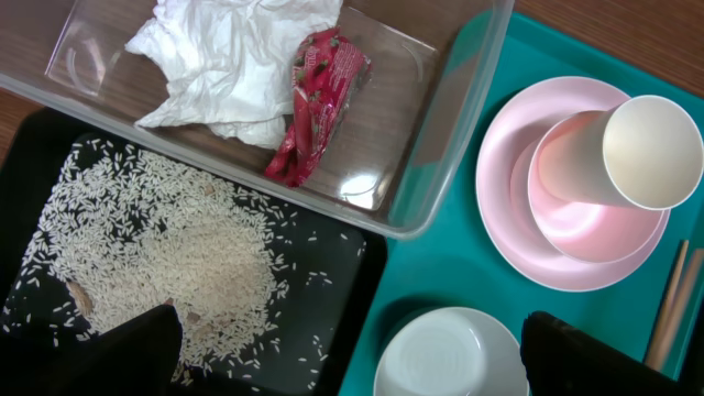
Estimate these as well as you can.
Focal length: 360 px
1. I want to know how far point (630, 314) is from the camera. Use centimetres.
The camera is 33.4 centimetres from point (630, 314).
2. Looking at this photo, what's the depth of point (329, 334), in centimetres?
The depth is 30.0 centimetres.
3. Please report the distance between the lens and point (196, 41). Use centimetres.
26.7 centimetres or so.
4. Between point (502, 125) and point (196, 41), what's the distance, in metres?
Roughly 0.260 metres in a straight line.
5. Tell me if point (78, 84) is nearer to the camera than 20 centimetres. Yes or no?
No.
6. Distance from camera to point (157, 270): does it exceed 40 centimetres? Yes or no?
No.
